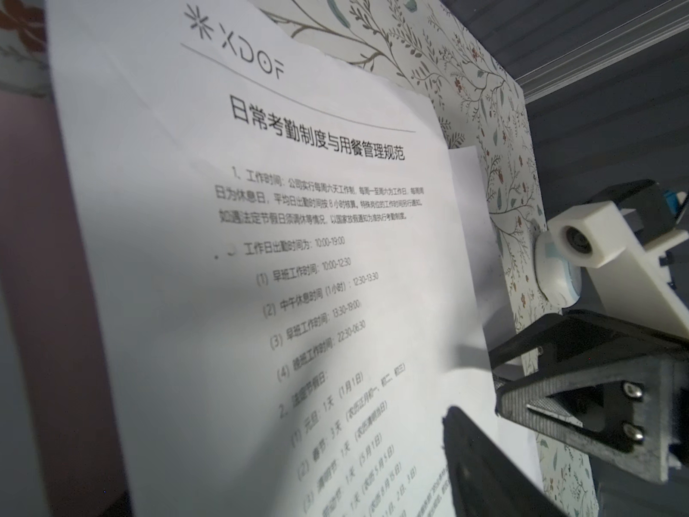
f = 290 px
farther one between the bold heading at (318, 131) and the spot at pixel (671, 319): The spot at pixel (671, 319).
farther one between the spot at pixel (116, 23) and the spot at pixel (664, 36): The spot at pixel (664, 36).
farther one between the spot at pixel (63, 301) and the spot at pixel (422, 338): The spot at pixel (422, 338).
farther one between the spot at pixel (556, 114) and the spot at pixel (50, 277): The spot at pixel (556, 114).
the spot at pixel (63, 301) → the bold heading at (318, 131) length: 0.115m.
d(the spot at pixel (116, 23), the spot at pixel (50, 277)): 0.073m.
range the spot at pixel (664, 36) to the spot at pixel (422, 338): 0.652m.
